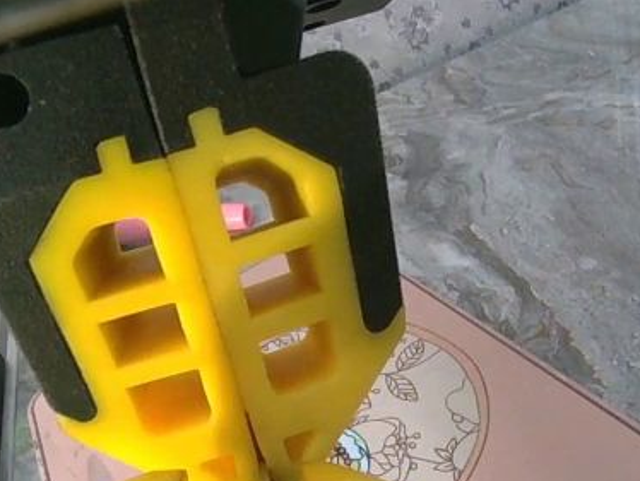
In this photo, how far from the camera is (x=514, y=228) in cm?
45.4

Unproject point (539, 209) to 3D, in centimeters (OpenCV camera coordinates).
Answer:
(14.4, -2.0, 46.4)

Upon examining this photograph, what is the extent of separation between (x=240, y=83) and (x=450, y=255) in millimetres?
385

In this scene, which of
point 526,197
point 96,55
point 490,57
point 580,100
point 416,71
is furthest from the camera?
point 416,71

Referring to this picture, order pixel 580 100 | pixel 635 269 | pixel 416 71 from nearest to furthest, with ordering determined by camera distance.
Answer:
pixel 635 269, pixel 580 100, pixel 416 71

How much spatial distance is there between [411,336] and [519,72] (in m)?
0.451

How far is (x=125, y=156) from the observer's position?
0.076m

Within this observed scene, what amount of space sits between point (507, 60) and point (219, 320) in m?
0.651

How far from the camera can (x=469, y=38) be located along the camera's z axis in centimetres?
78.6

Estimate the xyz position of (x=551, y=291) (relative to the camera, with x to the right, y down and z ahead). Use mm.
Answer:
(130, 29, 395)

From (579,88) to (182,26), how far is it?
1.884 feet

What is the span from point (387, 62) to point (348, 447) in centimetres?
59.6

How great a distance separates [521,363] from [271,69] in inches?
7.61

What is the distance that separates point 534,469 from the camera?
208 millimetres

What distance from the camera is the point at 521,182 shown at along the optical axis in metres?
0.498

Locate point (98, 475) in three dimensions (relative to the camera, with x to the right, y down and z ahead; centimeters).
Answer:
(-8.7, 9.2, 25.3)

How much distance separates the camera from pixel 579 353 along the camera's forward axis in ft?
1.160

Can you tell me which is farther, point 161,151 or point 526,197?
point 526,197

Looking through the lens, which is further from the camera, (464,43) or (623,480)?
(464,43)

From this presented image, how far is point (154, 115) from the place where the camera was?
0.248 ft

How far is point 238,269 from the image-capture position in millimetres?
84

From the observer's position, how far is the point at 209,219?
0.081 metres

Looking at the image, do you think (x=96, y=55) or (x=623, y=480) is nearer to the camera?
(x=96, y=55)
